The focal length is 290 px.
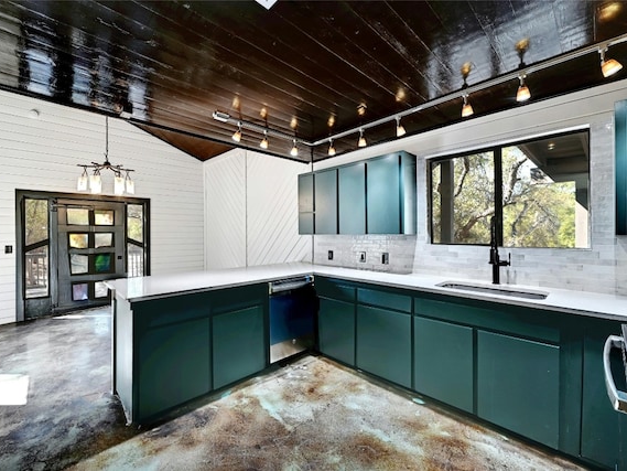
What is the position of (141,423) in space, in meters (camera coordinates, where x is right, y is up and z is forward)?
(-1.23, -1.34, 2.03)

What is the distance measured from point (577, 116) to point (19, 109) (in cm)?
694

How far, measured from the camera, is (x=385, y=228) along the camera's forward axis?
304 centimetres

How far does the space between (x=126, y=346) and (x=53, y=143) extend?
4.54 m

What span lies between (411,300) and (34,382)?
3.55m

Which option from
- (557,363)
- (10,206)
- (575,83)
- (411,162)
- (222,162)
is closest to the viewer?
(557,363)

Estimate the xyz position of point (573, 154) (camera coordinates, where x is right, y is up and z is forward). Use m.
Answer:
(2.06, 0.64, 2.41)

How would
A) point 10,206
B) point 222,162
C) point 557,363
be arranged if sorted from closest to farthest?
point 557,363, point 10,206, point 222,162

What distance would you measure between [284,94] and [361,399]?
8.40ft

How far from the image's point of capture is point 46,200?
15.2ft

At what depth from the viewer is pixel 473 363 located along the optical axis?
83.4 inches

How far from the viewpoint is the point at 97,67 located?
70.7 inches

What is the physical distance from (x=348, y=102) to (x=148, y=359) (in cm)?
249

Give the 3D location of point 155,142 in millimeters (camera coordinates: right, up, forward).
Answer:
(-3270, 1915, 5863)

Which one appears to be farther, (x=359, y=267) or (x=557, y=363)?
(x=359, y=267)

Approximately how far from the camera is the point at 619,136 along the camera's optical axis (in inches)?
72.9

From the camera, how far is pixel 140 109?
246 cm

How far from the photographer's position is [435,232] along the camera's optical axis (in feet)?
10.3

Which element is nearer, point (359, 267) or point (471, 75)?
point (471, 75)

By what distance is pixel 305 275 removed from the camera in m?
3.12

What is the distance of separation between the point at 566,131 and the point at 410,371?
7.49ft

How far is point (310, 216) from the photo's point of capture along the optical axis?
3761 millimetres

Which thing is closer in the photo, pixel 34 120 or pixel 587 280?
pixel 587 280
